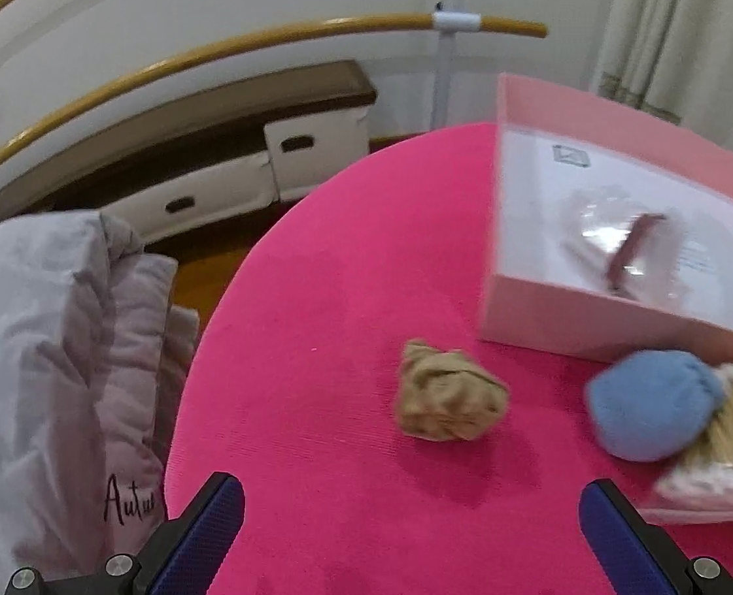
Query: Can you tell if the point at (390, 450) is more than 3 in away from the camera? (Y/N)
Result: Y.
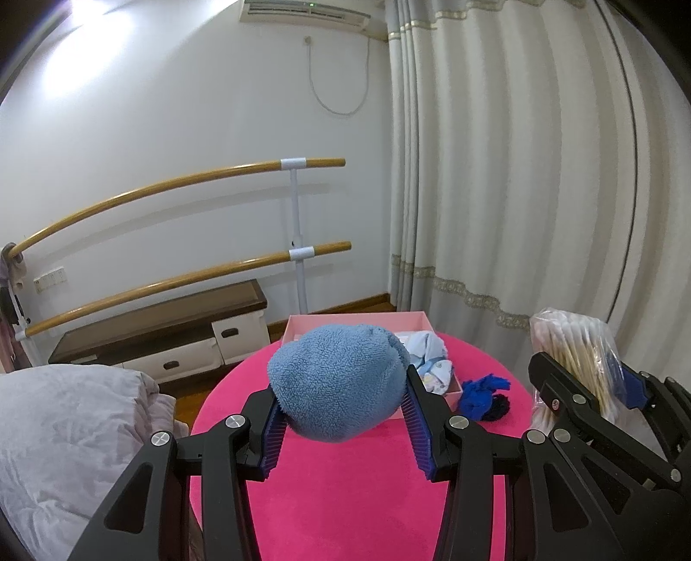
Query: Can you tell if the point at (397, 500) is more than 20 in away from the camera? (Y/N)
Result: N.
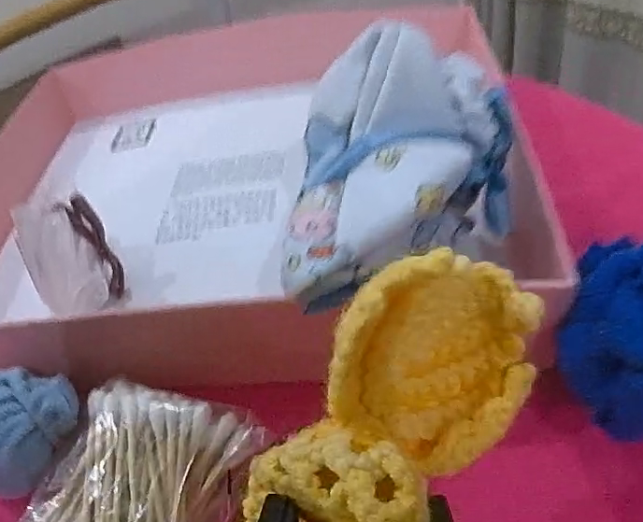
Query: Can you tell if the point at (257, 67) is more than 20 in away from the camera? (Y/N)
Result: N.
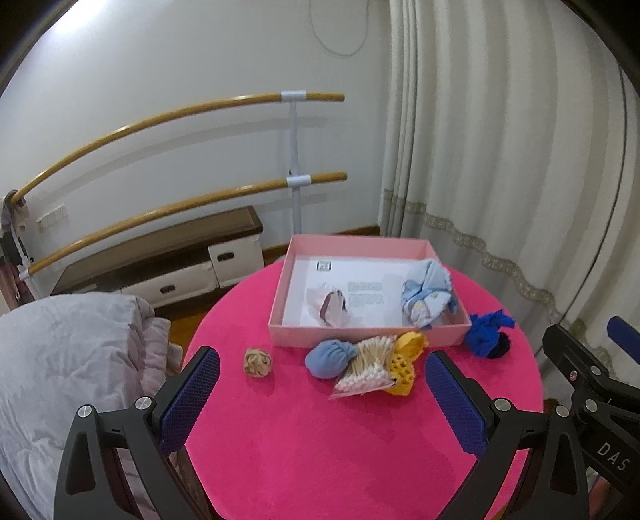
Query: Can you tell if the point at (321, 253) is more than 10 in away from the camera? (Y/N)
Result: Y.
